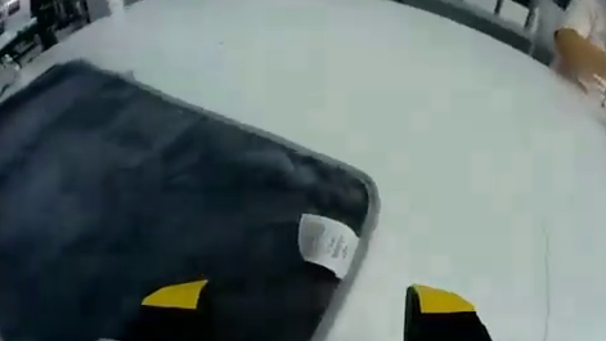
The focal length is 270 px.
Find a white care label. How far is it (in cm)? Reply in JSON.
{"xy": [328, 241], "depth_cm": 15.9}
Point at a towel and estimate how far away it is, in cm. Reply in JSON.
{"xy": [131, 215], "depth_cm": 17.8}
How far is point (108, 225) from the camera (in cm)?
16.9
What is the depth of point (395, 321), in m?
0.14
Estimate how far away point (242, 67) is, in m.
0.34
